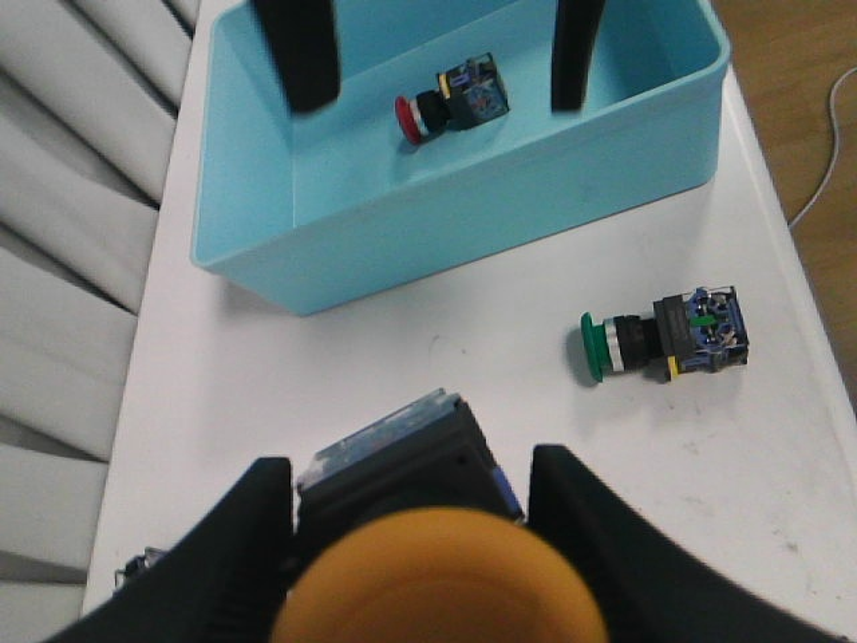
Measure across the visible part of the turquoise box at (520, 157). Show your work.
Actual size ≈ 31.5 cm
Opposite edges: (202, 157), (717, 157)
Apparent size = 717 − 202 = 515 px
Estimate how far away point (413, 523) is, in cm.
7.3
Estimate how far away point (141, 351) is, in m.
0.521
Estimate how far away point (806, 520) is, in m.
0.297
